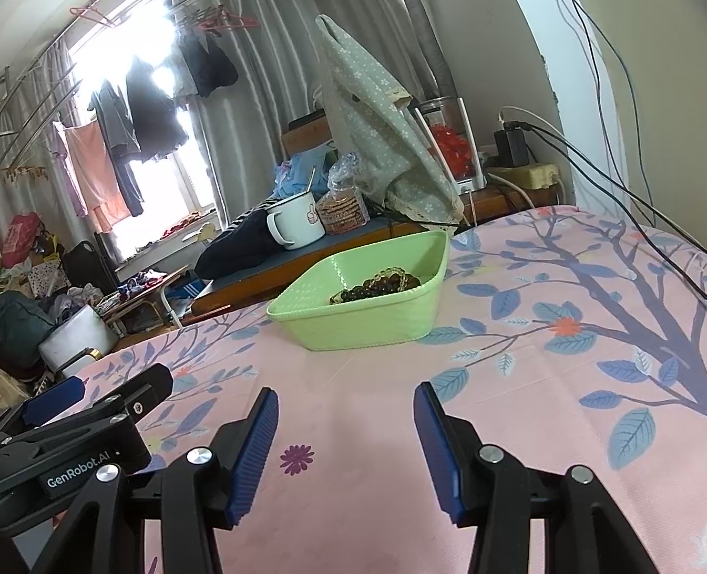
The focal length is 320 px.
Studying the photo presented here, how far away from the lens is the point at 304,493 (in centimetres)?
16.2

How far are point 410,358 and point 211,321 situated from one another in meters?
0.37

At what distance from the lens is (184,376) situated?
1.171 feet

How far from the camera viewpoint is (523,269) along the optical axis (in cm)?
31.7

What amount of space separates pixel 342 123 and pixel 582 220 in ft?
1.38

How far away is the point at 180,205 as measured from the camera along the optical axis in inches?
73.42

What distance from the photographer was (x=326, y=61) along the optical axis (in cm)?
46.6

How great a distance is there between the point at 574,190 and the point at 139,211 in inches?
67.76

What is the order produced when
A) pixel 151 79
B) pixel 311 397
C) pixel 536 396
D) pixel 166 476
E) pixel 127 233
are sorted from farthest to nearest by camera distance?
pixel 127 233, pixel 151 79, pixel 311 397, pixel 536 396, pixel 166 476

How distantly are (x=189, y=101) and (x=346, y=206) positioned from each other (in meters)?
1.42

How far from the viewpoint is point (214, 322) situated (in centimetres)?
48.4

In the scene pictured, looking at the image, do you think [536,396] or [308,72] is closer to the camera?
[536,396]

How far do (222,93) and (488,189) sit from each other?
155.5 cm

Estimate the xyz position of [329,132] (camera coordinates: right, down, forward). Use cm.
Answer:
(-10.6, -71.9, 136.8)

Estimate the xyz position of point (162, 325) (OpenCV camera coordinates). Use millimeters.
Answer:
(-1077, 201, 1586)

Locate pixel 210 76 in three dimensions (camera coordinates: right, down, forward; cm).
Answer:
(-64.5, -99.6, 115.6)

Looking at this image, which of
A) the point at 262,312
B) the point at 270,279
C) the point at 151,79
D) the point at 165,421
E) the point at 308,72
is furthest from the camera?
the point at 308,72

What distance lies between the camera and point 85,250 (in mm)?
1688

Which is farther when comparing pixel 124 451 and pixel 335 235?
pixel 335 235

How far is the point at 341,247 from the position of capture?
1.659 feet

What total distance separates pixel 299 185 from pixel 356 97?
639 millimetres

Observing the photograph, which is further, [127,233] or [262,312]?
[127,233]

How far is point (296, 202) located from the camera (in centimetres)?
52.9
